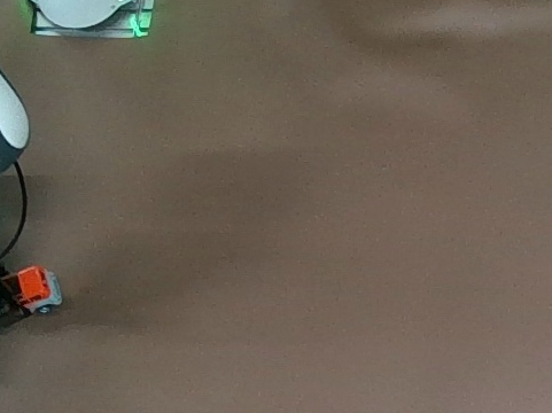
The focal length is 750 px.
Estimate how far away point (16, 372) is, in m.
1.075
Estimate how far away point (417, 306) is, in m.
1.100
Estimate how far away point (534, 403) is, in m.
1.054
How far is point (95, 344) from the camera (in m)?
1.084
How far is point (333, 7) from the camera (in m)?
1.250
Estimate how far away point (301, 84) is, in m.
1.217
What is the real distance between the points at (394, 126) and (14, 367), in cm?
67.2
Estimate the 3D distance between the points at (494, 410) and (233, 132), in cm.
59.2
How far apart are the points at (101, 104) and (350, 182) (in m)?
0.428
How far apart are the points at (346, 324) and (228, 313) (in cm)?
17.3
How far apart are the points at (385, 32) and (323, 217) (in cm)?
34.5
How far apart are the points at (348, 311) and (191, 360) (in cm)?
23.6
